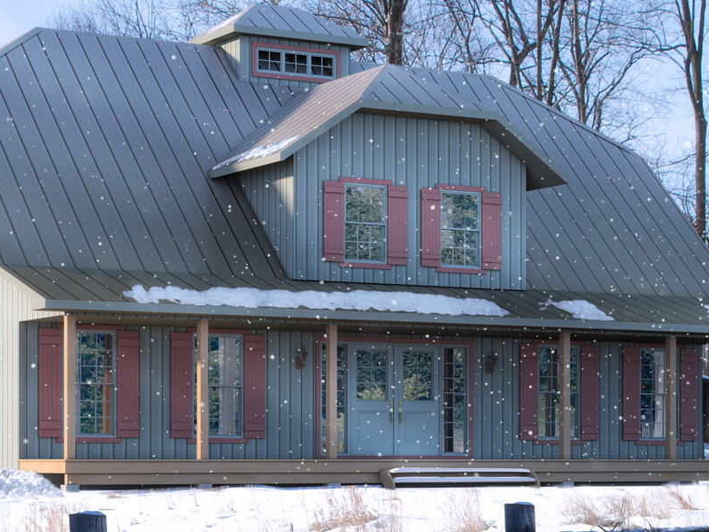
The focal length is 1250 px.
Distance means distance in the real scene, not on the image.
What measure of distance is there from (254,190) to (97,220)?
9.44 ft

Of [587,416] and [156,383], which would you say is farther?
[587,416]

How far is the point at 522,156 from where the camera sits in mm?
21211

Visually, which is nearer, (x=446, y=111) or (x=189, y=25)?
(x=446, y=111)

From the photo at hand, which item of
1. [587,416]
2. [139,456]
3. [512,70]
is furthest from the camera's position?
[512,70]

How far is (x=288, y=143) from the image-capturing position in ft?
62.8

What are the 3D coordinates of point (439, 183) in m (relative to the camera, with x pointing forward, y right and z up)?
(20.57, 1.39, 1.34)

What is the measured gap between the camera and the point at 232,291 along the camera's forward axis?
17721 mm

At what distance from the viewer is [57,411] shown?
17719mm

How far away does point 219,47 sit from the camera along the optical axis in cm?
2446

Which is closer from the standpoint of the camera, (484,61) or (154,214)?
(154,214)

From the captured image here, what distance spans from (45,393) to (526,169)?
29.3ft

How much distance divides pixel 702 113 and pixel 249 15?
13.4 metres

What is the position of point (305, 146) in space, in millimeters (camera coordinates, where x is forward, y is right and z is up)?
(19626, -762, 1867)

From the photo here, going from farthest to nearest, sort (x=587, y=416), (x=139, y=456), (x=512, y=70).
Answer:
(x=512, y=70) > (x=587, y=416) > (x=139, y=456)

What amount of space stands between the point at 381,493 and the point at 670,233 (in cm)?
1092

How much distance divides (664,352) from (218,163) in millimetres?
8601

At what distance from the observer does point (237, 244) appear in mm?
19823

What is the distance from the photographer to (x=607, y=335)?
71.7 ft

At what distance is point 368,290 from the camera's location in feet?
62.5

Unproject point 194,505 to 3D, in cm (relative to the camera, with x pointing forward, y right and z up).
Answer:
(1397, -179, -269)

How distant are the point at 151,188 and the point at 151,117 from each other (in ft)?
6.47

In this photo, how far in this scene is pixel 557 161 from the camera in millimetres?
24811
